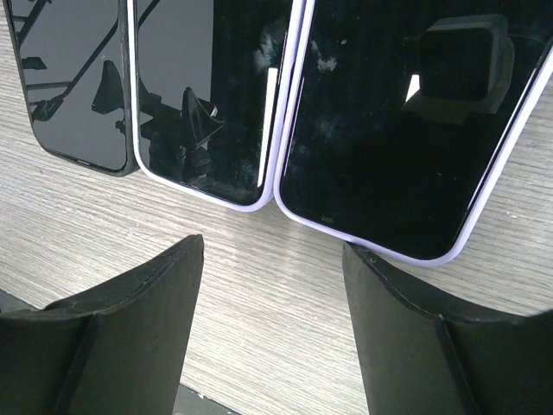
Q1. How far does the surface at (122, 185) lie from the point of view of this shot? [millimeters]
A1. approximately 193 mm

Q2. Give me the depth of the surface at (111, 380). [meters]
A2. approximately 0.071 m

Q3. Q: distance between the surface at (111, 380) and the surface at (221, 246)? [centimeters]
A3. approximately 11.0 cm

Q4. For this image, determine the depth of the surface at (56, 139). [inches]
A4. approximately 7.2 in

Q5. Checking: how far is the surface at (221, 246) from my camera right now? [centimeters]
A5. approximately 18.0 cm

